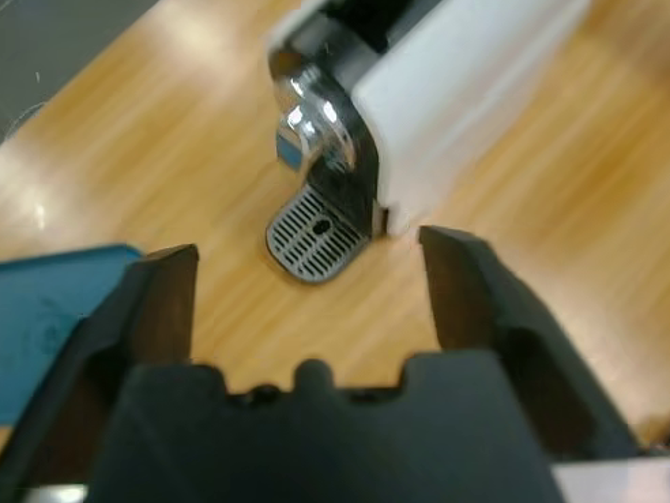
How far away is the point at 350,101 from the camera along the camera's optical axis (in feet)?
0.670

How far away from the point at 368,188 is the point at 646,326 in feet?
0.917

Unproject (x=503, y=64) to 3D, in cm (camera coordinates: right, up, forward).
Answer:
(9.8, 10.9, 25.0)

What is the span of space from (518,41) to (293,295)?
0.261 m

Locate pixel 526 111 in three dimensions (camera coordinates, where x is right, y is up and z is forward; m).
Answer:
(0.190, 0.139, 0.424)

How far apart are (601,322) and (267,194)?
330mm

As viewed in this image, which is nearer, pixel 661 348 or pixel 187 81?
pixel 661 348

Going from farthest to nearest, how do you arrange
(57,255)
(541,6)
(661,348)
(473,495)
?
(57,255), (661,348), (541,6), (473,495)

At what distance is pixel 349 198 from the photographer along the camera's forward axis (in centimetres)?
32.7

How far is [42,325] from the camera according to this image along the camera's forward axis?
0.396 m

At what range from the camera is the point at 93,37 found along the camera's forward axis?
1.481m

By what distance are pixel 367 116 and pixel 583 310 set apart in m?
0.287

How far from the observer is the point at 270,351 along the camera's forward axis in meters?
0.376

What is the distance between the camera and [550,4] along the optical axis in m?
0.240

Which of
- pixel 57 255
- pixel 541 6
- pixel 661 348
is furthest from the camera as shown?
pixel 57 255

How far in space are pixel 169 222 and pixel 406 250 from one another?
0.247m

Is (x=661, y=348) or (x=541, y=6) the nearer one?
(x=541, y=6)

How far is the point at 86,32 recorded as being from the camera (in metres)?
1.489

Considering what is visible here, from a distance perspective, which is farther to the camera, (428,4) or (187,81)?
(187,81)

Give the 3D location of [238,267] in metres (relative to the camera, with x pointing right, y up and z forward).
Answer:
(-0.097, -0.016, 0.401)

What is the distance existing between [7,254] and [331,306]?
36.4 centimetres

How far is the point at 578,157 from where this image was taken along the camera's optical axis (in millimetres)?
406

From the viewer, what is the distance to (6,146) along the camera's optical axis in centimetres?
46.3
